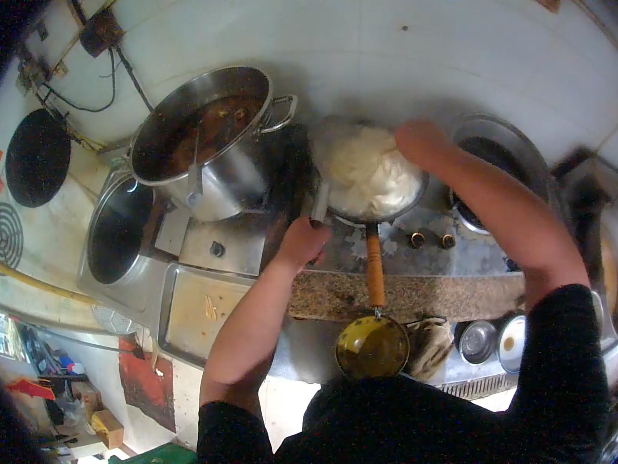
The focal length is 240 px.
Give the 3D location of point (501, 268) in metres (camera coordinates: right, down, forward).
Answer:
(0.582, 0.114, 0.543)

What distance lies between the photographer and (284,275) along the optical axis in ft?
1.244

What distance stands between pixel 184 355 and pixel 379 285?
27.87 inches

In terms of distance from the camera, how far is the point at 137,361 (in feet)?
4.091

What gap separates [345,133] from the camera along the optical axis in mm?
615

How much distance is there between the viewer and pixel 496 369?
1.689 feet

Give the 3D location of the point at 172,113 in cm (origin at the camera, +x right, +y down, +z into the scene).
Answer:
(-39.7, -33.0, 53.2)

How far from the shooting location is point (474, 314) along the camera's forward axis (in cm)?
56.7

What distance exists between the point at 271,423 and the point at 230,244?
122.3 cm

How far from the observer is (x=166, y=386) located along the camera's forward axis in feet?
4.240

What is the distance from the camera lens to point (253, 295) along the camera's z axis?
35.2cm

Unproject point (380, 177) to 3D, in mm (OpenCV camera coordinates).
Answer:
(176, -135, 557)

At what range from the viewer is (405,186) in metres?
0.535

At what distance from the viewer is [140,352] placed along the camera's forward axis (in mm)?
1311

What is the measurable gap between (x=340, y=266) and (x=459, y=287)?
375mm
